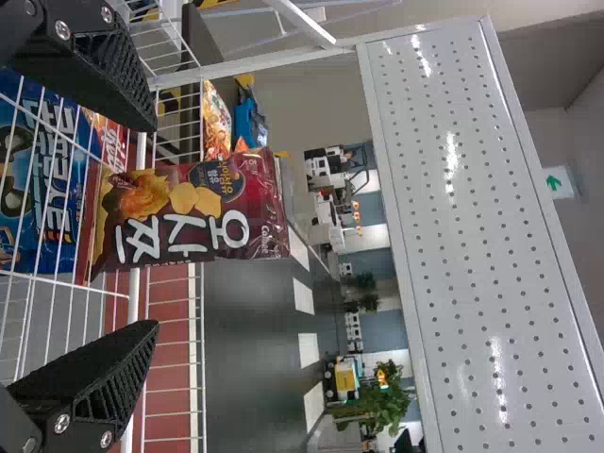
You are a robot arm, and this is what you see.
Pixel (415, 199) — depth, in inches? 18.3 in.
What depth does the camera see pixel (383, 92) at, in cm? Maybe 51.6 cm.
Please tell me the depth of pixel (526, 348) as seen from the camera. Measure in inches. Around 15.6 in.
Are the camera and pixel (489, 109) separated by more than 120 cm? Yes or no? No.
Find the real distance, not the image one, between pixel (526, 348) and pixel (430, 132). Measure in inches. They're about 11.1 in apart.
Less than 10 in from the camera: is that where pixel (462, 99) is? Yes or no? No.
